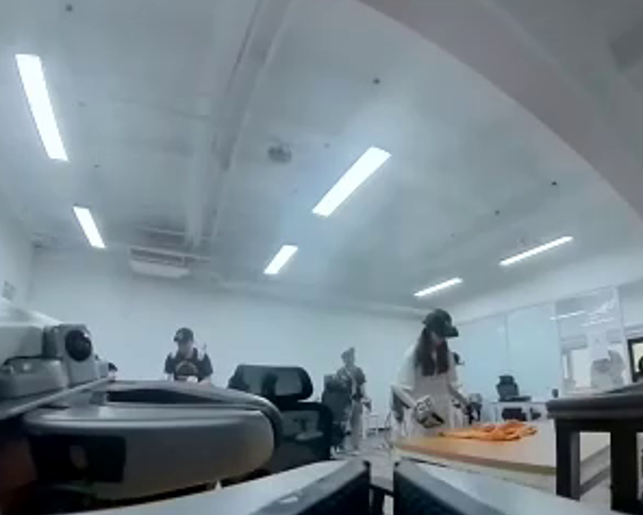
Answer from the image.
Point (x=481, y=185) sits 444.9cm from the camera.
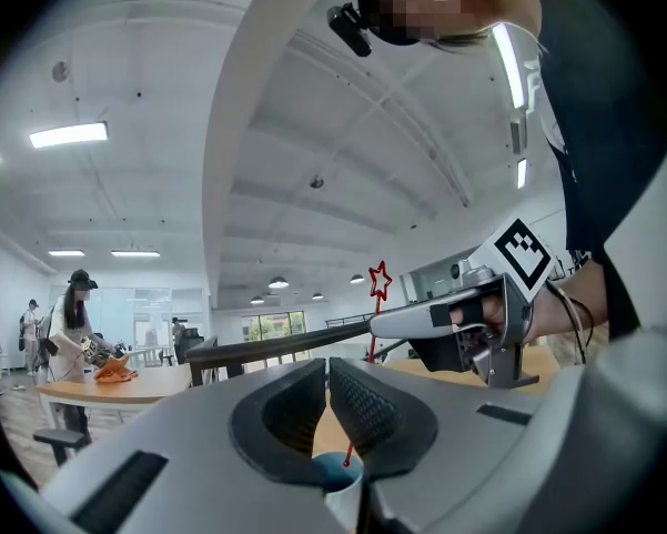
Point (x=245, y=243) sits 486.4cm from the camera.
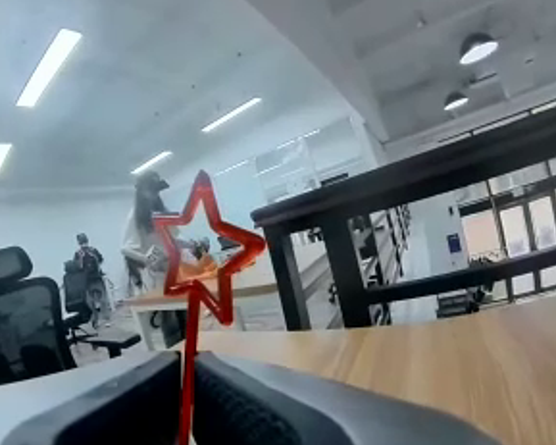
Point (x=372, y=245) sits 192.5cm from the camera.
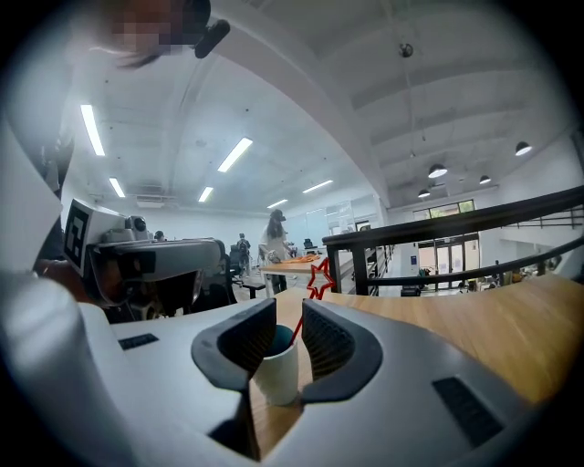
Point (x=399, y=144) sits 339.6cm from the camera.
